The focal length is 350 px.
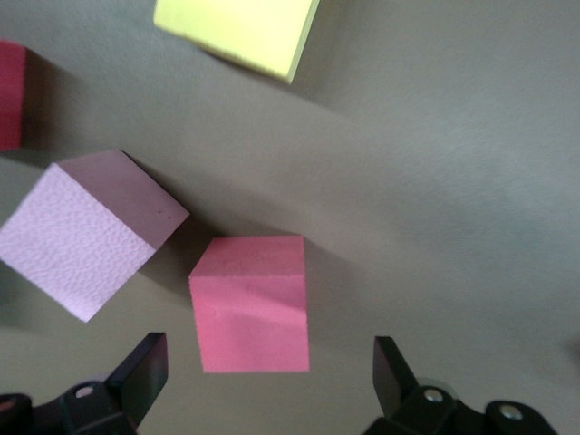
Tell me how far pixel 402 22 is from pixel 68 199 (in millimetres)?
197

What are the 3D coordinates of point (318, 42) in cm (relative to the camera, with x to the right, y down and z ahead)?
(1.4, -10.1, 19.7)

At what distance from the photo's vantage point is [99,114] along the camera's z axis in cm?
21.2

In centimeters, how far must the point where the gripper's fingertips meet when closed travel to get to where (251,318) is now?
2.5

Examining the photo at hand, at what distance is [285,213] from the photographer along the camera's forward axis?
22.8 centimetres

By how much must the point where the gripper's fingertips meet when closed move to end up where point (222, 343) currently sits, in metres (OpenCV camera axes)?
(-0.028, 0.004, 0.025)

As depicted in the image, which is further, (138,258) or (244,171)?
(244,171)

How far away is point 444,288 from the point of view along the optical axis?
242 mm

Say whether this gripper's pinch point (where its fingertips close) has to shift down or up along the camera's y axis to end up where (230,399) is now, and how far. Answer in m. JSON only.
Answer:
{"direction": "down", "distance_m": 0.078}

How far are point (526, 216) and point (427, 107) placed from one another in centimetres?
9.8

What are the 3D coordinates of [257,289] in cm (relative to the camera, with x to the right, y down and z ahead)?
(-1.8, 3.5, 17.9)

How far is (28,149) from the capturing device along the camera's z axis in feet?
0.72

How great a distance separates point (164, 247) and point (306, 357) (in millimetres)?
120

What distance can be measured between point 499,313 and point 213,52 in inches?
9.92

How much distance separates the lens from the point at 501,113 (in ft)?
0.68

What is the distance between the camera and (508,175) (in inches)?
8.55

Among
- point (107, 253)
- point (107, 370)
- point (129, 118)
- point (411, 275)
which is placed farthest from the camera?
point (107, 370)

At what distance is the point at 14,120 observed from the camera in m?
0.21

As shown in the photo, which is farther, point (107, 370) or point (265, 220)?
point (107, 370)

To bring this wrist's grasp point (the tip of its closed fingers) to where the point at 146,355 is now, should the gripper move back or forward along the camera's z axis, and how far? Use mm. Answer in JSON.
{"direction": "back", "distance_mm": 35}

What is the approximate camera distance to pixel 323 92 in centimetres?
20.5

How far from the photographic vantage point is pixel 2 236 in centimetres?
17.0

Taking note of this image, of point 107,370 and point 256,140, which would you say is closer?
point 256,140

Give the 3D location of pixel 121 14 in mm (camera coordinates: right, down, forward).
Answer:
(-96, -116, 195)

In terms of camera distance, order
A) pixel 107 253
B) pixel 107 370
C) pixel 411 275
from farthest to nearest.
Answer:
pixel 107 370, pixel 411 275, pixel 107 253

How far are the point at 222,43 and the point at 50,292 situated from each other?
0.490 feet

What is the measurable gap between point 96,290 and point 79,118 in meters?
0.11
